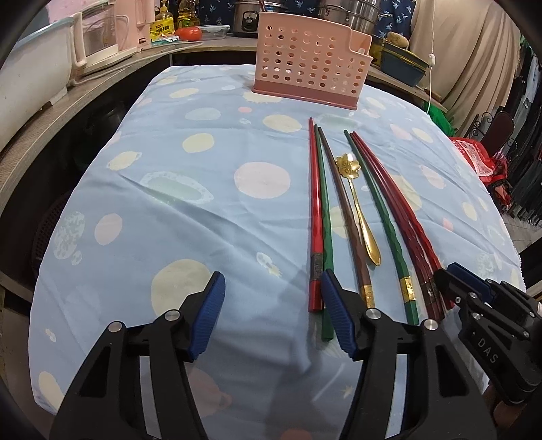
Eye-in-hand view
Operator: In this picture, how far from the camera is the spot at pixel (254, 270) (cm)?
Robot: about 13 cm
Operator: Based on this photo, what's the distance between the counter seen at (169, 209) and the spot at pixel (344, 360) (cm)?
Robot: about 16 cm
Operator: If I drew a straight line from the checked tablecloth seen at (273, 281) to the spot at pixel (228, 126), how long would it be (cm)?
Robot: I don't see a checked tablecloth.
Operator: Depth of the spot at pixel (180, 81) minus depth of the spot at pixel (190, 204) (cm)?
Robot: about 17 cm
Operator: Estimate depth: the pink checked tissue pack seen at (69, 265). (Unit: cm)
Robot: I don't see a pink checked tissue pack.
